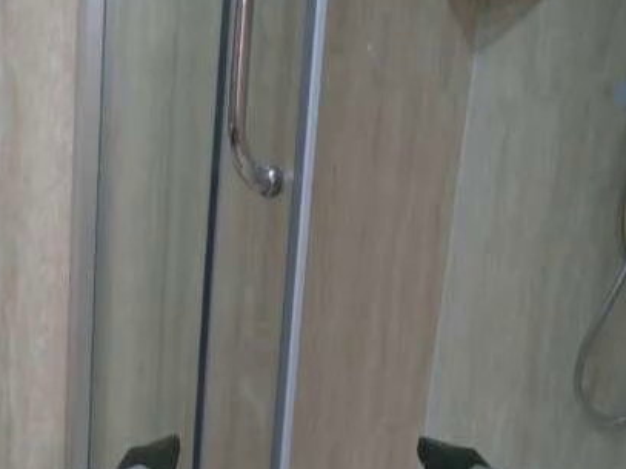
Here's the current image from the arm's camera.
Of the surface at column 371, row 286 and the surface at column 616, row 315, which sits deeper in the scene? the surface at column 371, row 286
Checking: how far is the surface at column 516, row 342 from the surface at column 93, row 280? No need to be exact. around 859 mm
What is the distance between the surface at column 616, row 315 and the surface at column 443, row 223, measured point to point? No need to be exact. around 393 mm
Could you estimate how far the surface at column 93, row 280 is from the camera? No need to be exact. around 711 mm
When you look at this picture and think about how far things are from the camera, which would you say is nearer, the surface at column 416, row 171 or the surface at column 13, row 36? the surface at column 13, row 36
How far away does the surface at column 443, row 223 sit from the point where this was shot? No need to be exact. around 1239 mm
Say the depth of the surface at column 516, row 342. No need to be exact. around 1104 mm
